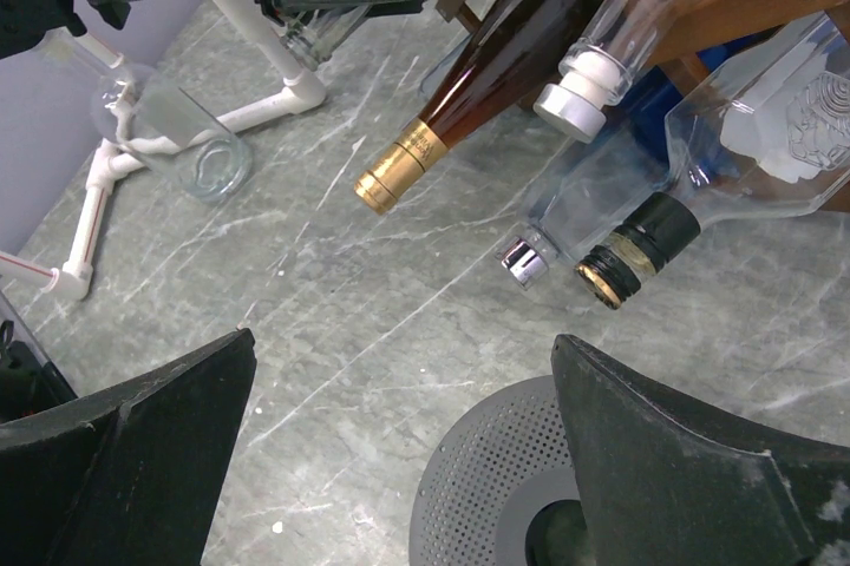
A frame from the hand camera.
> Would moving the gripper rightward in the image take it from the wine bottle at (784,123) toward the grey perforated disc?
no
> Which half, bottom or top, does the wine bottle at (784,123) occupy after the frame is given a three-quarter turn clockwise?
top
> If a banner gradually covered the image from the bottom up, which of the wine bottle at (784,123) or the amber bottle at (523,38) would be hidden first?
the wine bottle
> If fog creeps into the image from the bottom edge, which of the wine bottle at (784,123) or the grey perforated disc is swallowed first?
the grey perforated disc
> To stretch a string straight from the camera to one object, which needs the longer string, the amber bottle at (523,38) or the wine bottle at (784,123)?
the amber bottle
